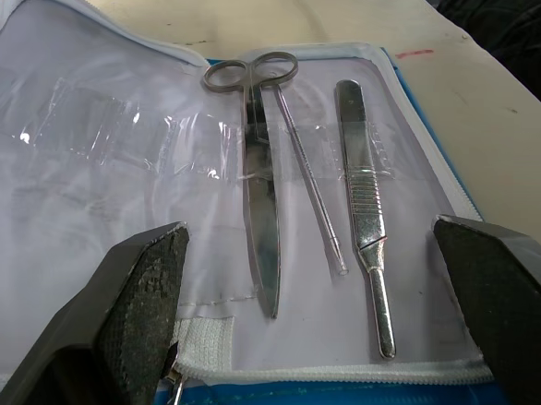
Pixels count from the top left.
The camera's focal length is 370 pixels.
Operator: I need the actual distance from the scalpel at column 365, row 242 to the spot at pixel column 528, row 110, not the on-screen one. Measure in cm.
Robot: 10.5 cm.
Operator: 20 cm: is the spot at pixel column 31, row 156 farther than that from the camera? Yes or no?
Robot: No.
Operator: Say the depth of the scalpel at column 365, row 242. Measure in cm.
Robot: 9.6 cm.
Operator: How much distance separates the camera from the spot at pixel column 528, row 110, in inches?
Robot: 5.7 in.
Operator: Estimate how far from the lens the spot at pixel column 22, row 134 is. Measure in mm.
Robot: 115 mm.
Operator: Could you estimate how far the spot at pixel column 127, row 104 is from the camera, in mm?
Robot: 137 mm.
